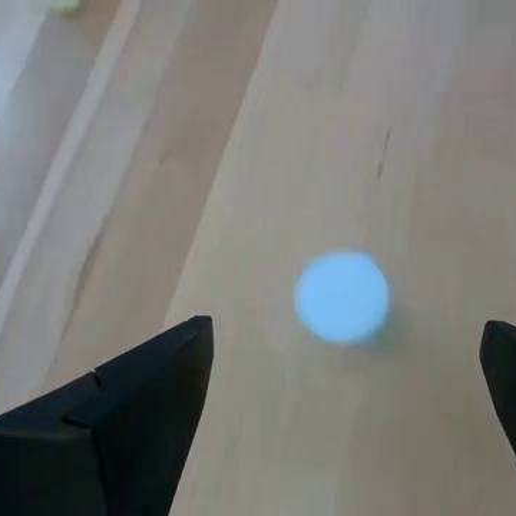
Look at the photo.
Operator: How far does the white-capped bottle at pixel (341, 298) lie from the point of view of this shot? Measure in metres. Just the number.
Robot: 0.132
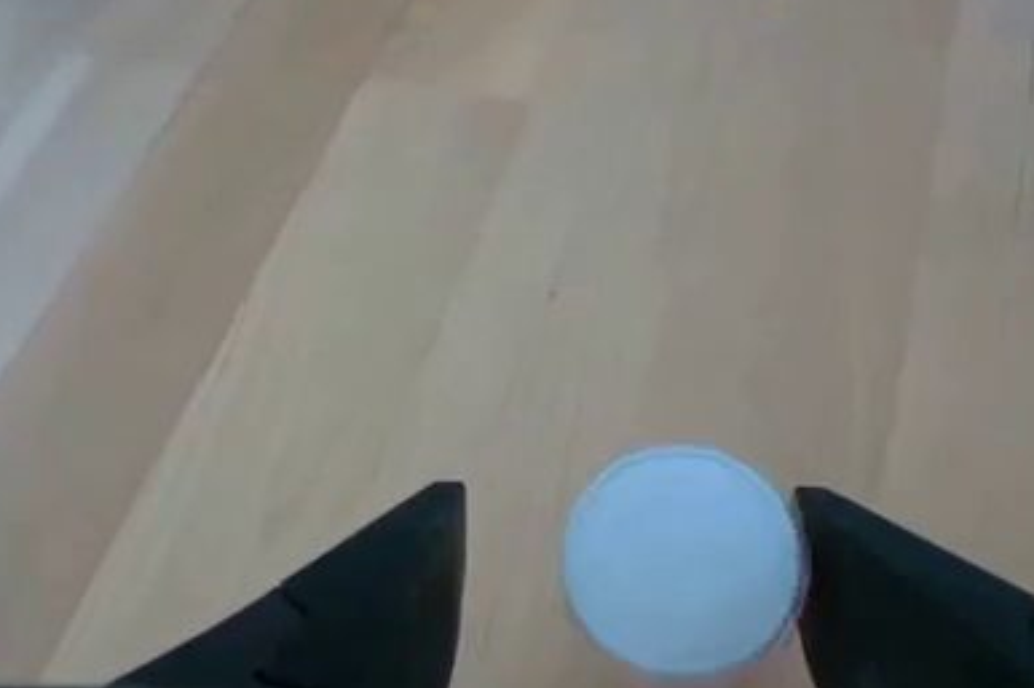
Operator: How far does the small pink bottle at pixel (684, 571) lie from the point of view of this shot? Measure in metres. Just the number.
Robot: 0.096
